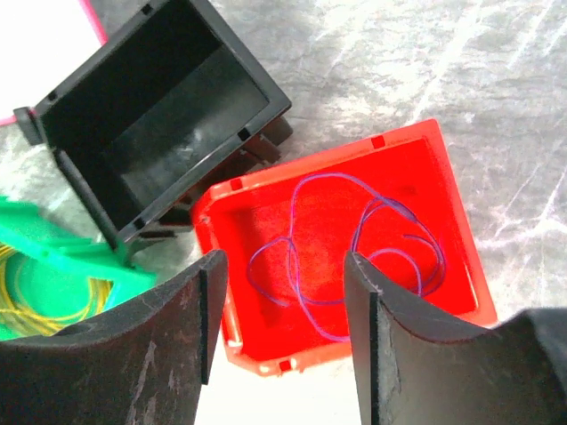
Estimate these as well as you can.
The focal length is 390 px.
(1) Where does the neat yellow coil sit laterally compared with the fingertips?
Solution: About 25.0 centimetres to the left.
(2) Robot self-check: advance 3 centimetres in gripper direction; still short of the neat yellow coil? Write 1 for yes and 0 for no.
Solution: 1
